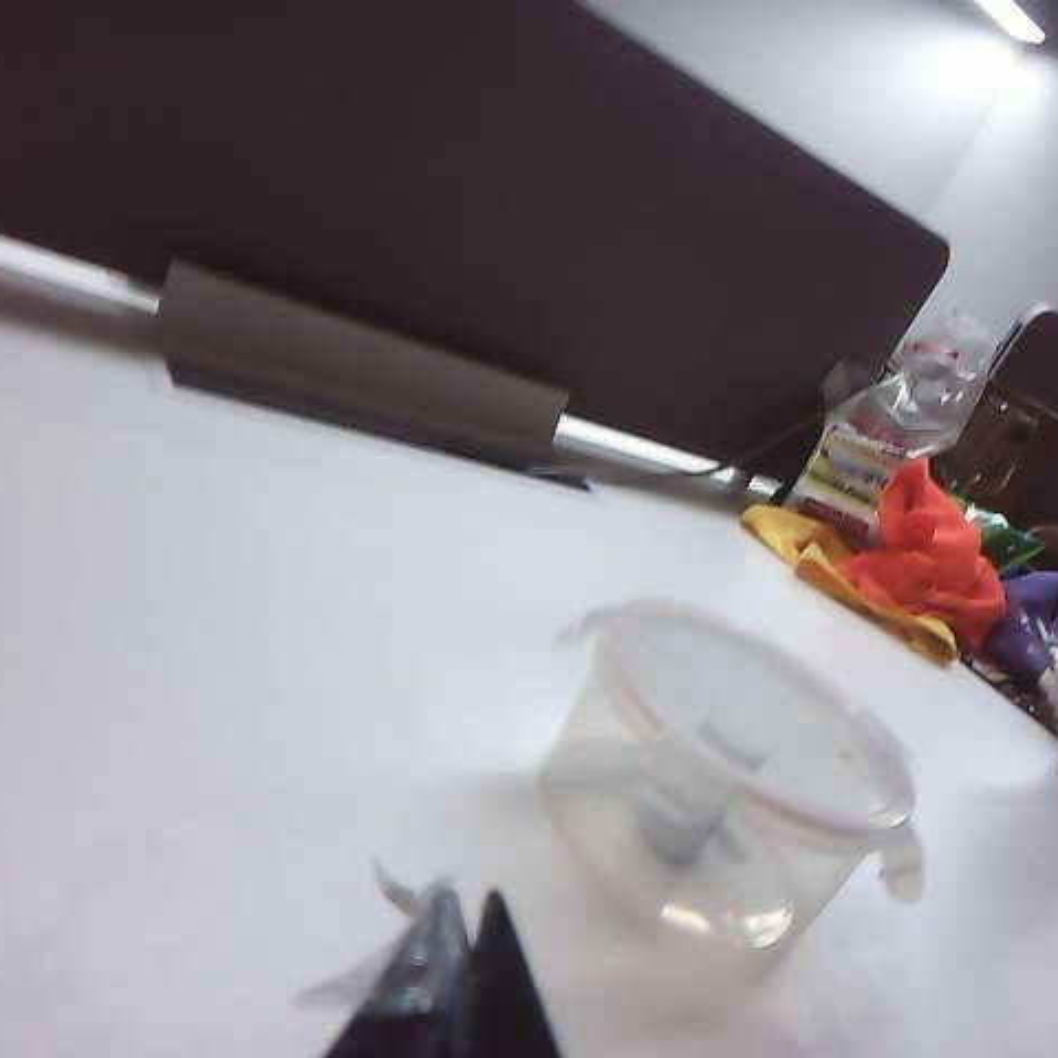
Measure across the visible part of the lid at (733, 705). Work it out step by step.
True size ≈ 15.0 cm
Opposite edges: (608, 629), (909, 813)
Size in pixels = √((909 - 608)² + (813 - 629)²) = 353 px
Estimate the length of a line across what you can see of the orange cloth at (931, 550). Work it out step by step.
True size ≈ 14.8 cm
Opposite edges: (880, 520), (1003, 592)
Size in pixels = √((1003 - 880)² + (592 - 520)²) = 143 px
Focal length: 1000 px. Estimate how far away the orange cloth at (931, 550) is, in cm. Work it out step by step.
Distance = focal length · true size / size in pixels = 1000 · 14.8 / 143 = 103.5 cm
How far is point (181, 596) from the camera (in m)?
0.470
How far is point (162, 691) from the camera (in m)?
0.405
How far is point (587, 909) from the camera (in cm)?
41.1
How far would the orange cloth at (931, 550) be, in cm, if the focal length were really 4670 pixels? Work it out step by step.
Distance = focal length · true size / size in pixels = 4670 · 14.8 / 143 = 483.3 cm
